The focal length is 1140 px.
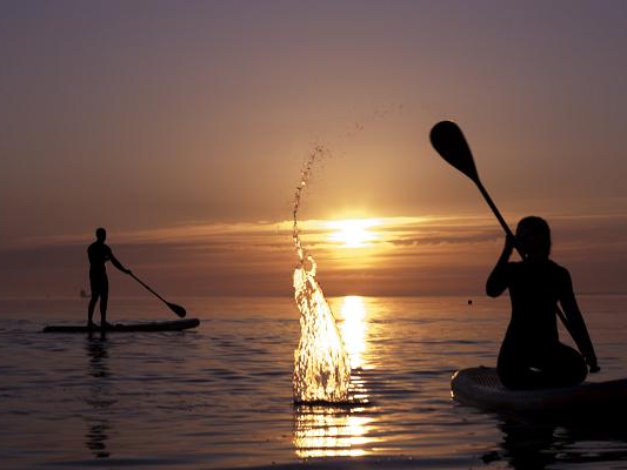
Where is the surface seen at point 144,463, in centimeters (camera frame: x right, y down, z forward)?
(-121, 164, 818)

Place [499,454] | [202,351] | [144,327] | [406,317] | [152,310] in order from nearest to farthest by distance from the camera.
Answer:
[499,454] → [202,351] → [144,327] → [406,317] → [152,310]

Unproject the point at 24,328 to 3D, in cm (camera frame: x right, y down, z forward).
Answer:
(-810, 262, 3199)

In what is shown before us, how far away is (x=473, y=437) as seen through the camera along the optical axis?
9521 millimetres

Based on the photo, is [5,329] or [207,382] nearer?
[207,382]

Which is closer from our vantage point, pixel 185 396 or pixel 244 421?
pixel 244 421

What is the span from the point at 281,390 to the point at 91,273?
43.1 ft

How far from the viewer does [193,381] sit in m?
15.0

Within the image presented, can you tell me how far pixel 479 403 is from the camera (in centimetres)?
1158

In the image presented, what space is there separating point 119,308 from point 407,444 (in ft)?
205

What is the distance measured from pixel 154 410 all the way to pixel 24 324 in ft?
81.4

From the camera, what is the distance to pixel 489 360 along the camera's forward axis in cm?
1927

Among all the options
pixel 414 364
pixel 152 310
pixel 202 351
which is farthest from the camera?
pixel 152 310

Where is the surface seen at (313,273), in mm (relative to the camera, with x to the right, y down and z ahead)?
(0, 473, 14118)

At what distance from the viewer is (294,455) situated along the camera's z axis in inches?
333

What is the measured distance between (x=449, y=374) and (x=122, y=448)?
26.4ft

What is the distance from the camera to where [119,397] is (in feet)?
41.7

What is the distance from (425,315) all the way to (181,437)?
1666 inches

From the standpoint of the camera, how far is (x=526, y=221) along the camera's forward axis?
33.6 ft

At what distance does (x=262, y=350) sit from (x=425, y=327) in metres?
13.8

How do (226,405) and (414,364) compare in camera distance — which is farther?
(414,364)

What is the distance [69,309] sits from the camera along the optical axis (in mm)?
69992

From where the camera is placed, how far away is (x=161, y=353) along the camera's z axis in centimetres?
2066
